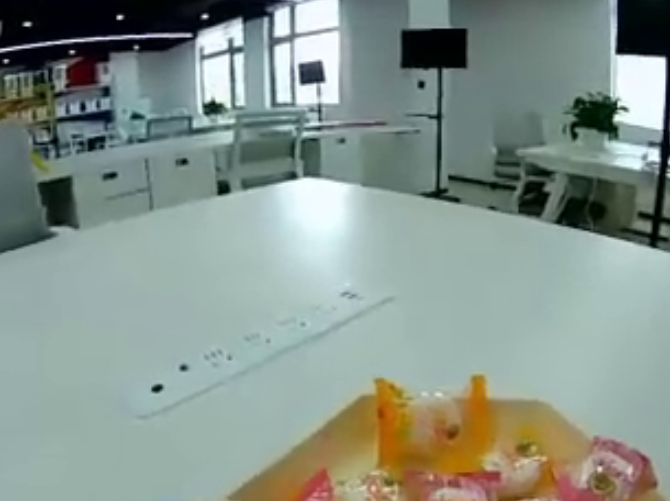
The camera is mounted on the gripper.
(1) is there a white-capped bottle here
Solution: no
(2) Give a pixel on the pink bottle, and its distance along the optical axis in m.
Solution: pink bottle not visible
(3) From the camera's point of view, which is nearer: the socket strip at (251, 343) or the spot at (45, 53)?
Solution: socket strip at (251, 343)
